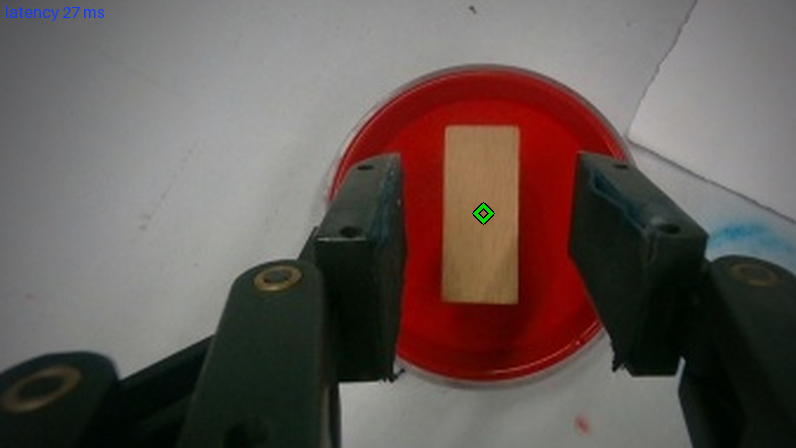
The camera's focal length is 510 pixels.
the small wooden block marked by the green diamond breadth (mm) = 14
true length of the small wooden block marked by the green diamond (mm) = 33
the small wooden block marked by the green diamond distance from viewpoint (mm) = 97
